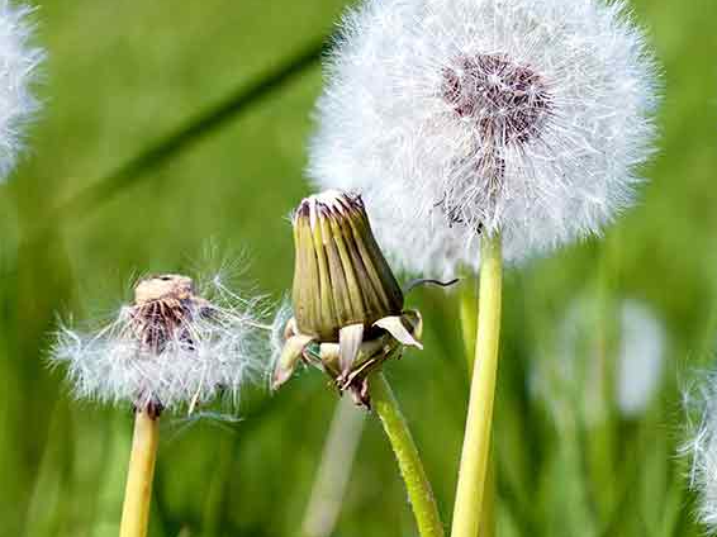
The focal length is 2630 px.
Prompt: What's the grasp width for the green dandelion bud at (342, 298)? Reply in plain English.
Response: Around 14 millimeters across.

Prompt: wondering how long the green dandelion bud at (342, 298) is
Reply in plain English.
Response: Looks like 27 millimeters.

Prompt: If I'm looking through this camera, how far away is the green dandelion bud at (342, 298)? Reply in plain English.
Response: 333 millimeters, roughly.

